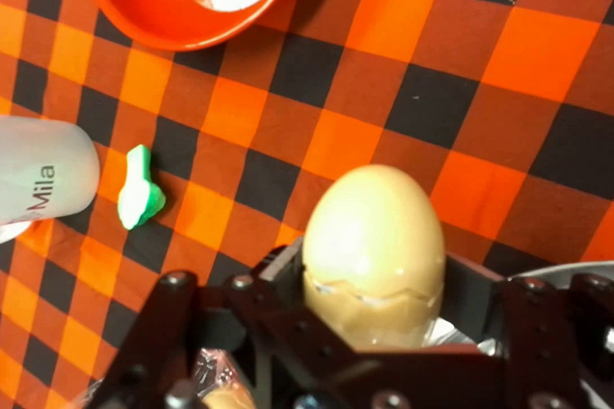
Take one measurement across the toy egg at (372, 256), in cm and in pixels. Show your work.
Real size ~ 4.8 cm
Edges: (302, 258), (444, 255)
Size in pixels = sqrt((444 - 302)**2 + (258 - 255)**2) = 142 px
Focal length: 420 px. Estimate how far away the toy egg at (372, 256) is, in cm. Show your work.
Depth = focal length * real size / size in pixels = 420 * 4.8 / 142 = 14.2 cm
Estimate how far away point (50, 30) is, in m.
0.360
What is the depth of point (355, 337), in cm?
13.3
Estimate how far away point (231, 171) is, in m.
0.308
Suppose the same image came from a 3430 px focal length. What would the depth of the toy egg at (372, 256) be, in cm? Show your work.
Depth = focal length * real size / size in pixels = 3430 * 4.8 / 142 = 115.9 cm
